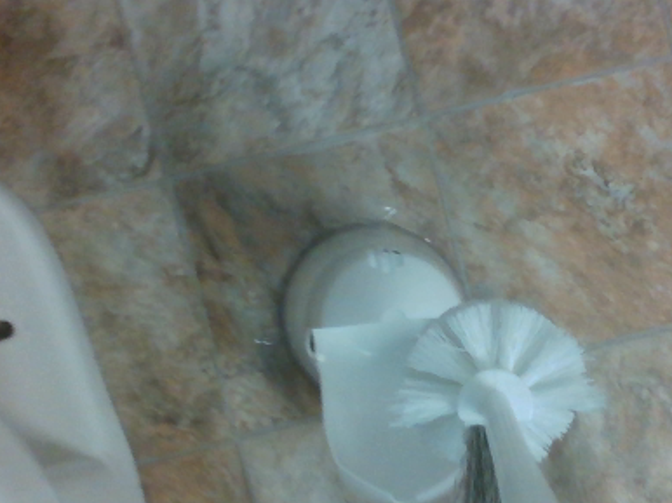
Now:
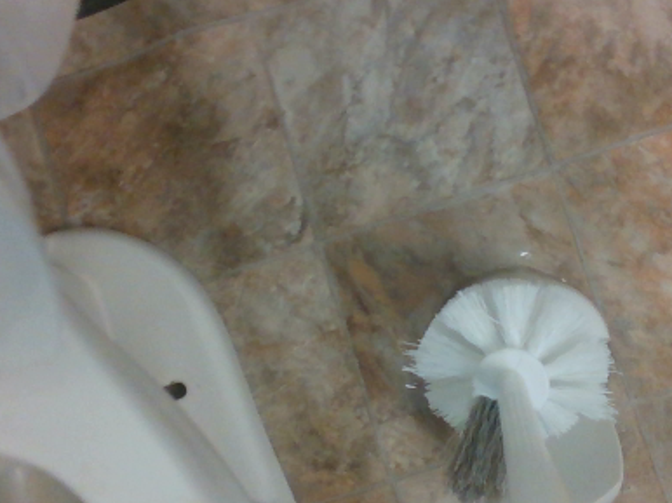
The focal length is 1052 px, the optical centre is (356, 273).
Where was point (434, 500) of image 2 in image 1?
[279, 462]
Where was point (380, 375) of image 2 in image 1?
[229, 327]
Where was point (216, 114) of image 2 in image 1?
[52, 25]
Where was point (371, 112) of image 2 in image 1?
[229, 40]
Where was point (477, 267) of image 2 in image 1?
[338, 219]
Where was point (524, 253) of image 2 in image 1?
[388, 208]
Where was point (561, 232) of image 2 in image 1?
[427, 188]
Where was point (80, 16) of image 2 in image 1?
out of view
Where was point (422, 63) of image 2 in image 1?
out of view
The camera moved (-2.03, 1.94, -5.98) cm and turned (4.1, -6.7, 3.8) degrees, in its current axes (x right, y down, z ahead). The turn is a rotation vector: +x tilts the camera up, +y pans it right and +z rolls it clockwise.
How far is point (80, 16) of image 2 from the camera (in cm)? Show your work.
Same point in image 1: out of view, so can't triangulate
Estimated depth ~ 88.2 cm
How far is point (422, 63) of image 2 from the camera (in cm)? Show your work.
Same point in image 1: out of view, so can't triangulate
Estimated depth ~ 85.8 cm
